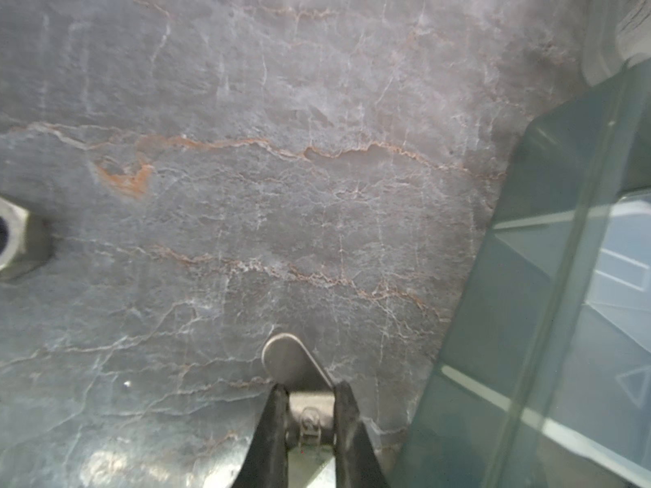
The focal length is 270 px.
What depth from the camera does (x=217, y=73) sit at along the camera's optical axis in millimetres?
107

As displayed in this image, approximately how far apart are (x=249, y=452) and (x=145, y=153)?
0.322 feet

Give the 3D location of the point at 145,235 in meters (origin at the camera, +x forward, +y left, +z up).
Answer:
(0.097, 0.066, 0.003)

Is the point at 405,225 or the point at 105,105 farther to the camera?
the point at 405,225

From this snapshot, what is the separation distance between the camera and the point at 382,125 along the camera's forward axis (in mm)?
127

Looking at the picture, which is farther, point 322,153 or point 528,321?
point 322,153

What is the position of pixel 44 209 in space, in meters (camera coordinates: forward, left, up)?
(0.088, 0.096, 0.011)

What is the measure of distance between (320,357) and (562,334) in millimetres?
80

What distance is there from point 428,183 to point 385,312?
0.060 metres

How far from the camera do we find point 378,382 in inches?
4.73

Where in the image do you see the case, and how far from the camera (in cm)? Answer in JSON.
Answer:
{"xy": [545, 316], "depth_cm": 9.0}

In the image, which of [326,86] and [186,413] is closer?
[186,413]

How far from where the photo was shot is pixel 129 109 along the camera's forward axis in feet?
0.318

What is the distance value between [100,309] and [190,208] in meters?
0.045

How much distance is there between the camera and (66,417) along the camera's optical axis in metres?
0.088

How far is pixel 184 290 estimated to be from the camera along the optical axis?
0.100 metres

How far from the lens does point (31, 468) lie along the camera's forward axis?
3.32 inches

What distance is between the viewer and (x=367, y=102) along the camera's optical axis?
12.5cm
